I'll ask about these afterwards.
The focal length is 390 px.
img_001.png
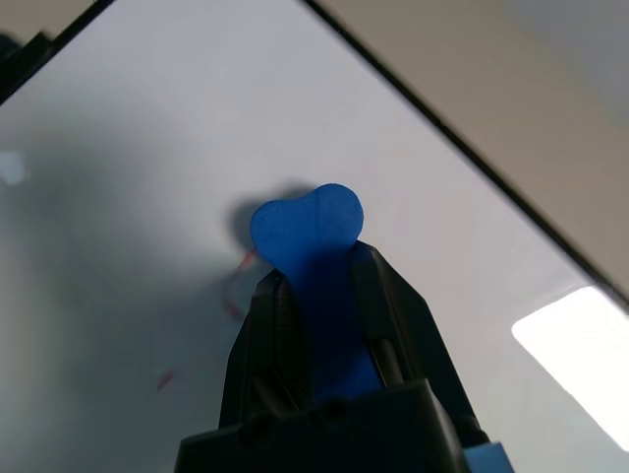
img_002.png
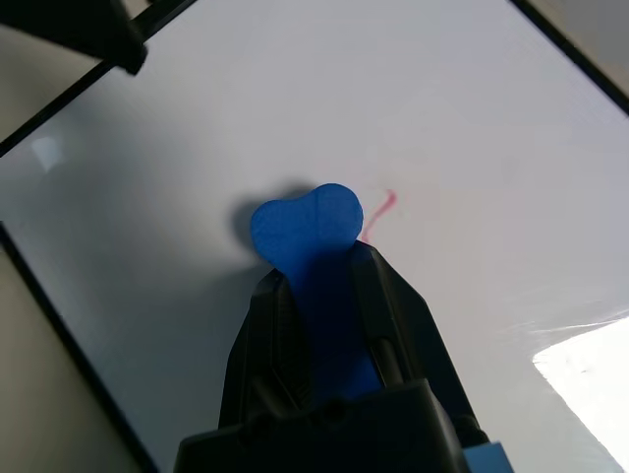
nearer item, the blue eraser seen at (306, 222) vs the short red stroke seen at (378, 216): The blue eraser
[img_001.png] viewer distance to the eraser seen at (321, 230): 12.9 cm
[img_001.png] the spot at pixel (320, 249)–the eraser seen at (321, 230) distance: 0.6 cm
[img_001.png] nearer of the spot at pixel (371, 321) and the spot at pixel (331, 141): The spot at pixel (371, 321)
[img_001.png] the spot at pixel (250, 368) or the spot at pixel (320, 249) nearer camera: The spot at pixel (250, 368)
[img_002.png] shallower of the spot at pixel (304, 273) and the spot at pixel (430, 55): The spot at pixel (304, 273)
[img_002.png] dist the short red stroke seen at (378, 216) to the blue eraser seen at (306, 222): 5.1 cm
